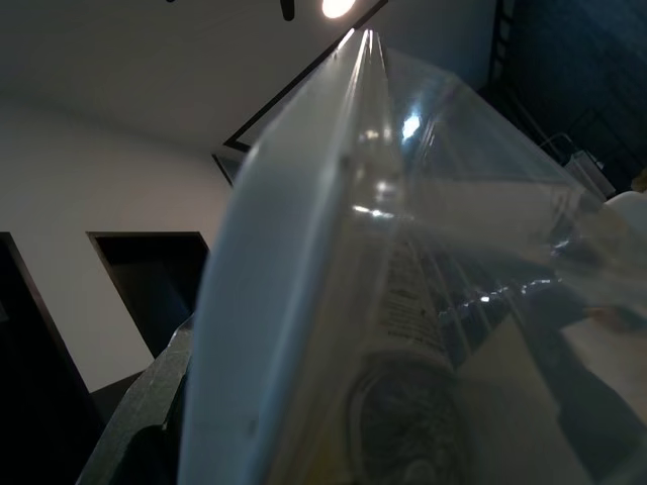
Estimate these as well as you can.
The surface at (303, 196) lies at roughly 8 centimetres from the camera.
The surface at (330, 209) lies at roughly 8 centimetres from the camera.
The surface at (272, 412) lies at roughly 6 centimetres from the camera.
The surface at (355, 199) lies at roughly 9 centimetres from the camera.
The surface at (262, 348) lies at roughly 6 centimetres from the camera.
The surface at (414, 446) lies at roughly 8 centimetres from the camera.
